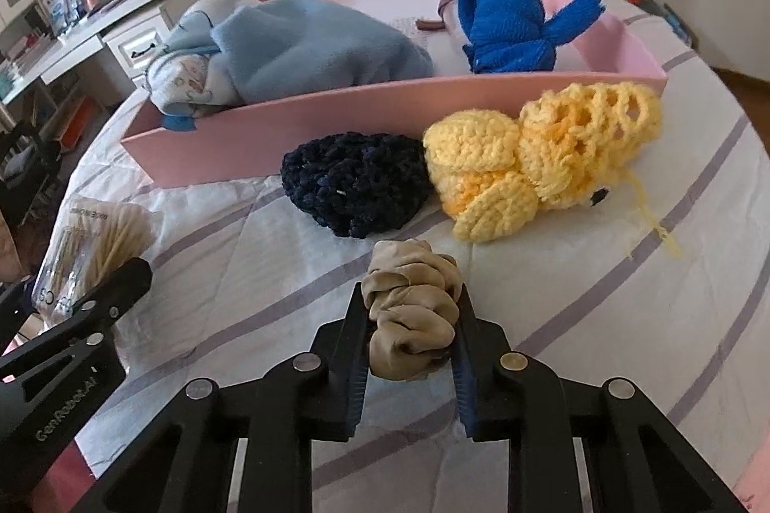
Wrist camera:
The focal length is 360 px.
Query: the beige scrunchie at pixel (412,287), width
(in centimeters)
Result: 2.7 centimetres
Query: Work out how far the bright blue knitted toy at pixel (505,26) is from the camera's viewpoint. (in centimeters)
Result: 15.4 centimetres
Query: In terms of distance to the camera, which is greater: the dark navy crocheted ball at pixel (361,185) or the pink box at pixel (236,144)?
Result: the pink box
Query: Quick one: depth of the beige scrunchie at pixel (412,287)? (in centimeters)
Result: 10.7 centimetres
